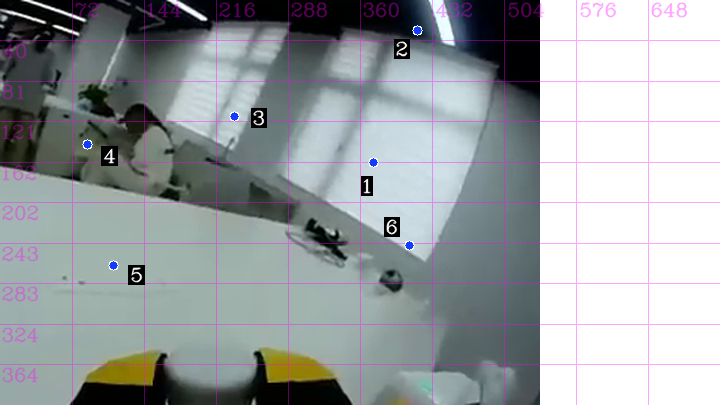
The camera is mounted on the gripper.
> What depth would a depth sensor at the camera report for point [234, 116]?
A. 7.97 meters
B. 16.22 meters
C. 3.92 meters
C
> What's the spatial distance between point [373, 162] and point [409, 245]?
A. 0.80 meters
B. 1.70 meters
A
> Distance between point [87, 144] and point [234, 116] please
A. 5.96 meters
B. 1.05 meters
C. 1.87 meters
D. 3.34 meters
C
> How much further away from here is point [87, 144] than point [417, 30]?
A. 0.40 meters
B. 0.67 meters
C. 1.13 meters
B
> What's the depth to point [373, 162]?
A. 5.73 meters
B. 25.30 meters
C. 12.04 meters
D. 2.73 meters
D
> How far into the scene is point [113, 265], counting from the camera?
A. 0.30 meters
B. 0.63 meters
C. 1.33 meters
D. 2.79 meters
B
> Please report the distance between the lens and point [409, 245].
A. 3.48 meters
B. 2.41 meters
B
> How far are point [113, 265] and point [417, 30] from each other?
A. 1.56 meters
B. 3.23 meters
B
